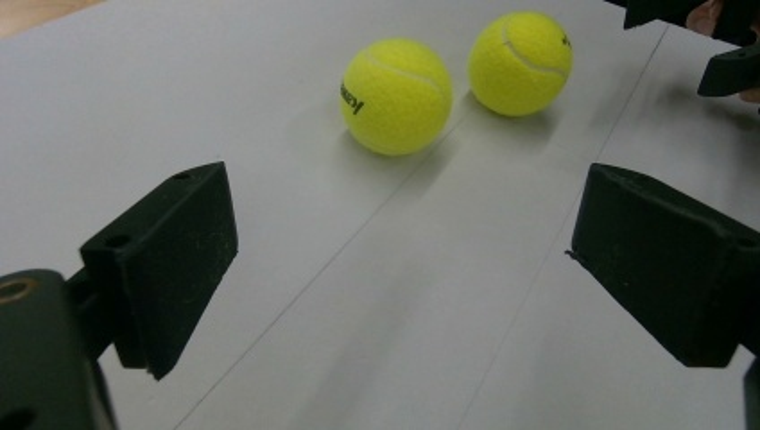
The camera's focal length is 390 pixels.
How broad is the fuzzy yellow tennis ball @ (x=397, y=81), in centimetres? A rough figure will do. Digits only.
6

